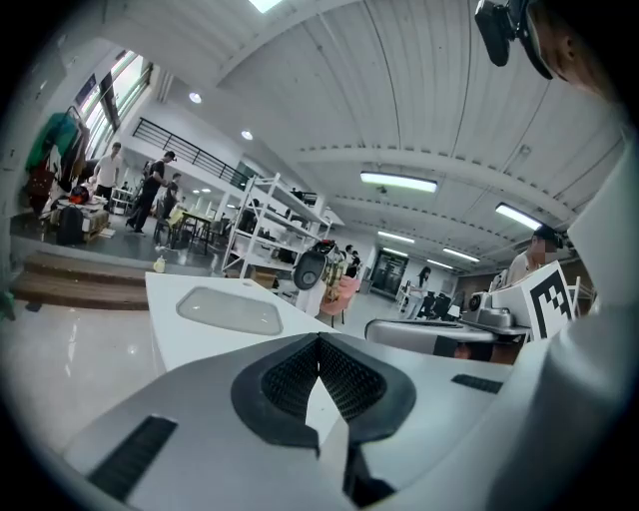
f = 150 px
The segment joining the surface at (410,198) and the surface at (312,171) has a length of 2.26 m.
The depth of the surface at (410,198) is 2.82 m.
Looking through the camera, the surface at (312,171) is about 3.16 m away.
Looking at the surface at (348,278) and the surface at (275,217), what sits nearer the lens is the surface at (275,217).
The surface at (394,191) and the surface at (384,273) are 3.16 m apart.
